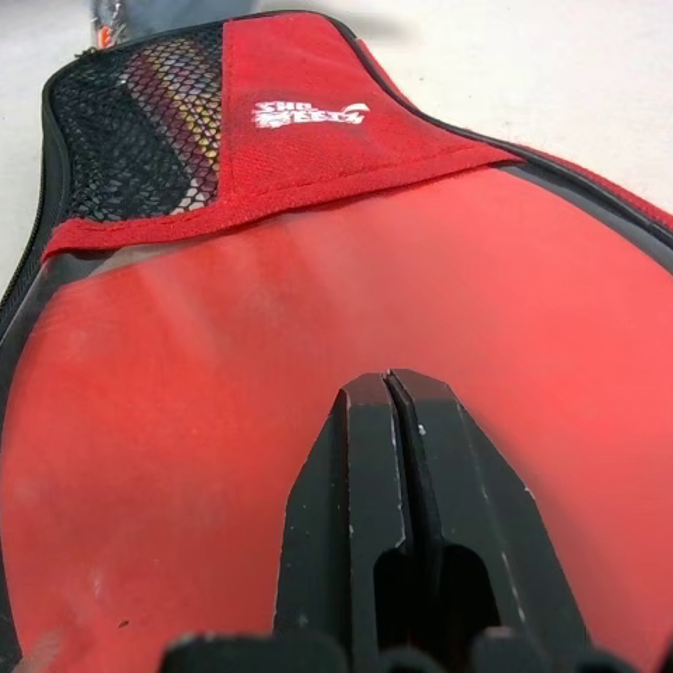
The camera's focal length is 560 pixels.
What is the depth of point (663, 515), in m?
0.09
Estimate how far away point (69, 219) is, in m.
0.12
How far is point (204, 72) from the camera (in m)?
0.16
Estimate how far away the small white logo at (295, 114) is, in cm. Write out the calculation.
Real size ≈ 2.8 cm
Opposite edges: (253, 114), (362, 114)
Apparent size = 362 - 253 = 109 px
Depth = focal length · real size / apparent size = 560 · 2.8 / 109 = 14.4 cm
